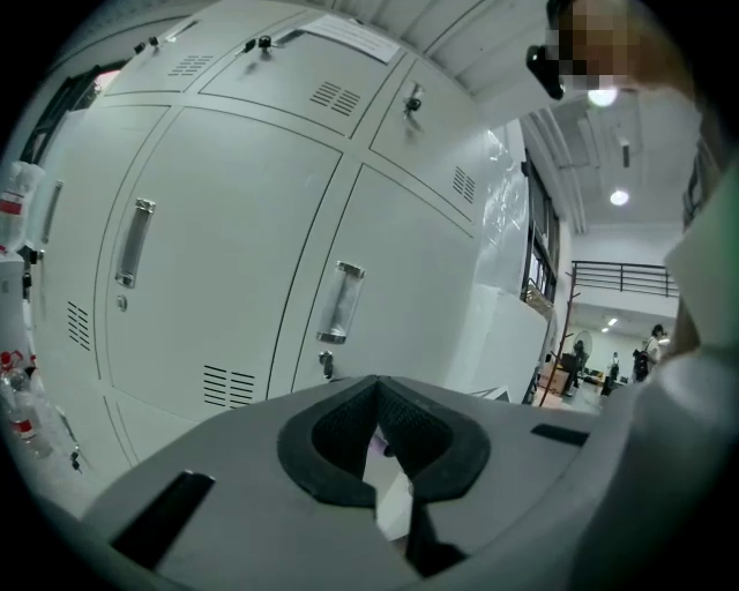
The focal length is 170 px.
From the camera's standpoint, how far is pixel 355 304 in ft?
0.768

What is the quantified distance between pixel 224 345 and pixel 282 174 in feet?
0.716

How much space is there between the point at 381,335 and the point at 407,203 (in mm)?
208

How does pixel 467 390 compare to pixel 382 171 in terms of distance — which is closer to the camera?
pixel 382 171

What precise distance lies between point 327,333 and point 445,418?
184mm

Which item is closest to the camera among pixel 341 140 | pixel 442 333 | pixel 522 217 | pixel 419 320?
pixel 341 140

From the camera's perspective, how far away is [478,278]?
1.534ft

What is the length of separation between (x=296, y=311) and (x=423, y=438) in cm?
18.5

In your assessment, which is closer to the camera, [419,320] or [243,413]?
[243,413]

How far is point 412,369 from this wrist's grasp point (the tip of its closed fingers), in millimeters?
212

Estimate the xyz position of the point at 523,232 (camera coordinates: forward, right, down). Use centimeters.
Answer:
(59.9, 66.1, -27.0)

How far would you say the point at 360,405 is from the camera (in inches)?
3.45

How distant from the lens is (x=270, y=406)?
0.066m

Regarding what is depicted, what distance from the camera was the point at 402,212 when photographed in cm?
25.0

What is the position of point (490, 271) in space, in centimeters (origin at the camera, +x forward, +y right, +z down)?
(49.2, 37.4, -7.1)

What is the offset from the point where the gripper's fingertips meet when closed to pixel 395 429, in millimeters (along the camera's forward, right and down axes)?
(-26, 5, 24)

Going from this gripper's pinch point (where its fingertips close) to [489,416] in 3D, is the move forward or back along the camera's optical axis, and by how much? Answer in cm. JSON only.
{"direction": "back", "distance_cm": 5.1}

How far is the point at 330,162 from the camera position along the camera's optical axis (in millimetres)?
196

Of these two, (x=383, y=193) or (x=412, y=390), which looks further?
(x=383, y=193)

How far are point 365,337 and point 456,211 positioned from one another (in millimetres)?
288

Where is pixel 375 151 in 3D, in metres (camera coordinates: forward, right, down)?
(0.220, 0.005, -0.216)

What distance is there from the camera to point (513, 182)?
54.6 centimetres

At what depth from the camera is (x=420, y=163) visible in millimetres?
257

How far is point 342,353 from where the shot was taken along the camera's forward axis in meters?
0.234

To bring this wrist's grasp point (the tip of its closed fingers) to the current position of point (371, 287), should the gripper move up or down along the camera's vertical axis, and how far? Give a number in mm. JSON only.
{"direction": "up", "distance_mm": 62}

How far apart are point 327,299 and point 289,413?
0.532ft

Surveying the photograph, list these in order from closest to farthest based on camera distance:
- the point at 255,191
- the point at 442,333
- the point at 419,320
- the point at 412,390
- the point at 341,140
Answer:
the point at 412,390
the point at 255,191
the point at 341,140
the point at 419,320
the point at 442,333
